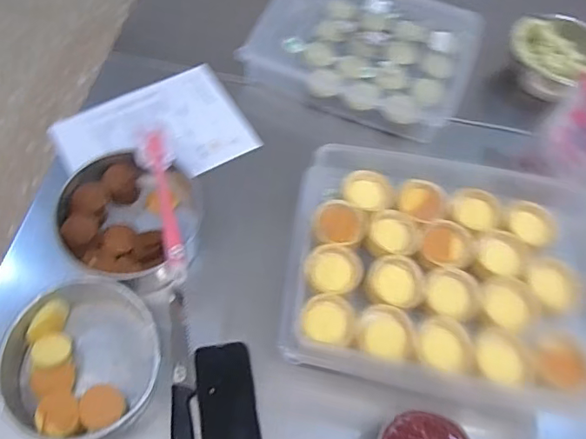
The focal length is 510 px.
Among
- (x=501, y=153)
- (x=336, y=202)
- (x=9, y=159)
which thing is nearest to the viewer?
(x=336, y=202)

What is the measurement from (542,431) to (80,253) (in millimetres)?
635

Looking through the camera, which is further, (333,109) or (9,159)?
(9,159)

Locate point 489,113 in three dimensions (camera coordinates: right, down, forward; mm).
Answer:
(373, -208, 1024)

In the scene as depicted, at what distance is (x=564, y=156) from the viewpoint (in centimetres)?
77.2

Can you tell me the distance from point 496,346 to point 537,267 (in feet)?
0.417

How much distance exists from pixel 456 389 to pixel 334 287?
17.6 cm

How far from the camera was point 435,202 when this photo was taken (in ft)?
2.392

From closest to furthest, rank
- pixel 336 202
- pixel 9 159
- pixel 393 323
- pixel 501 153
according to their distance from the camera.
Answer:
pixel 393 323, pixel 336 202, pixel 501 153, pixel 9 159

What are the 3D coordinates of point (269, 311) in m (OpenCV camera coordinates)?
(-0.035, 0.122, 0.698)

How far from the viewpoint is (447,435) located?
0.638 meters

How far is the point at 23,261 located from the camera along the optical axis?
716mm

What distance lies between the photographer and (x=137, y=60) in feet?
3.021

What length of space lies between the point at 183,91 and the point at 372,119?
332 mm

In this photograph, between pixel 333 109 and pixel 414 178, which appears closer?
pixel 414 178

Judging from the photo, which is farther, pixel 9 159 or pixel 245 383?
pixel 9 159

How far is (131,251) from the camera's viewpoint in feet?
2.330

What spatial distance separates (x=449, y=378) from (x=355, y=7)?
26.27 inches

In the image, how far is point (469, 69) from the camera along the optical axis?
0.892 m

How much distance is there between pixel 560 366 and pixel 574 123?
330mm

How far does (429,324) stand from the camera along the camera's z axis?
634mm

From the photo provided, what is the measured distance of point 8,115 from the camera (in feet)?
5.403

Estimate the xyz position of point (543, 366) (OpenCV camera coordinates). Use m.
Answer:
(0.302, 0.177, 0.677)
